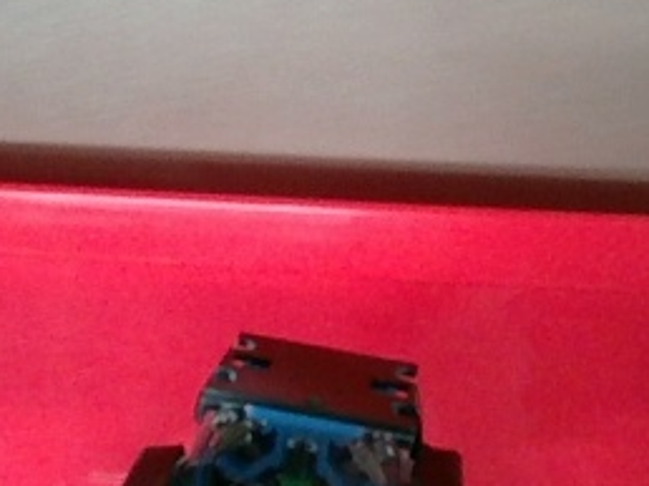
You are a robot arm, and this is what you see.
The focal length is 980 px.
What's the depth to the point at column 215, row 386?
A: 0.099m
B: 0.154m
C: 0.064m
B
does the camera sit more than 0.3m from the point at column 46, row 210
A: No
B: Yes
A
depth from camera for the point at column 36, row 152
A: 0.438m
B: 0.101m
C: 0.913m
D: 0.210m
D
So how far away from us is the point at column 474, row 409 in this picture?
A: 0.318m
B: 0.216m
B
I want to know how far the point at column 56, row 421 is from the camera.
A: 0.396m
B: 0.674m
C: 0.233m
C
